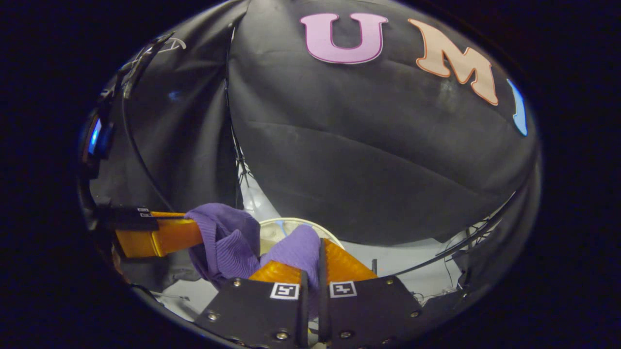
What is the depth value of the spot at (298, 124)?
Answer: Approximately 0.498 metres
Depth estimate for the spot at (399, 111), please.
Answer: Approximately 0.357 metres
hey which is further back, the spot at (261, 119) or the spot at (289, 73)
Answer: The spot at (261, 119)
From the camera, how far is the spot at (241, 123)?
Answer: Approximately 0.571 metres
